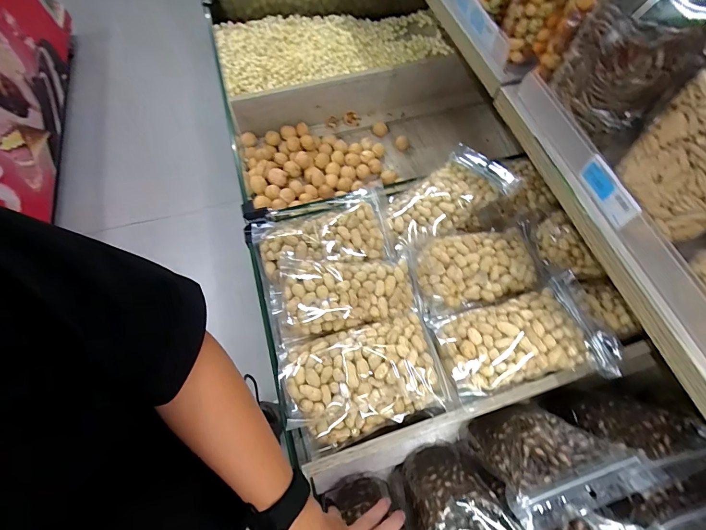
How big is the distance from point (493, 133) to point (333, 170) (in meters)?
0.390

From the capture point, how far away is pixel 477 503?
422mm

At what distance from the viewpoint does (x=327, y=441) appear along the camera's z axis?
1.516 feet

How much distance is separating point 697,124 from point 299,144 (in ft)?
2.143

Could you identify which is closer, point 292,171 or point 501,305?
point 501,305

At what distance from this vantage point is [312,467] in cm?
44.6

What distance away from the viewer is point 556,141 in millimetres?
426

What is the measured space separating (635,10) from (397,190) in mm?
371

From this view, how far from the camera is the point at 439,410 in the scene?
19.02 inches

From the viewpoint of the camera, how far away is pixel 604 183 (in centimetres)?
39.1

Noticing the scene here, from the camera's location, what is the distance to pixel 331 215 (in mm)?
577

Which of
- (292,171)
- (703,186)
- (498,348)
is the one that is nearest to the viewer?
(703,186)

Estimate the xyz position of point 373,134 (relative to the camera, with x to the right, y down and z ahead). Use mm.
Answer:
(49, -305, 836)

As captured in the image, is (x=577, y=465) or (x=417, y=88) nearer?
(x=577, y=465)

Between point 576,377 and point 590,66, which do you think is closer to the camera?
point 590,66

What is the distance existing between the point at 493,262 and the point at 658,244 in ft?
0.641

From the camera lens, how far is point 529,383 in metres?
0.492

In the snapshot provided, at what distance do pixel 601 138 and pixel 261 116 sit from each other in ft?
2.099

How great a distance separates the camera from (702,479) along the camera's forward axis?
15.43 inches

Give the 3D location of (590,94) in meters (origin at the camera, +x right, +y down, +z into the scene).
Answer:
(0.244, -0.175, 0.368)

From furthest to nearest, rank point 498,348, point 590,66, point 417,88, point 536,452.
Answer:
point 417,88, point 498,348, point 536,452, point 590,66

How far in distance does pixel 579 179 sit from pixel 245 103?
2.055ft

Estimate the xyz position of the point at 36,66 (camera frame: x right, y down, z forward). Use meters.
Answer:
(-1.286, -0.805, 1.455)
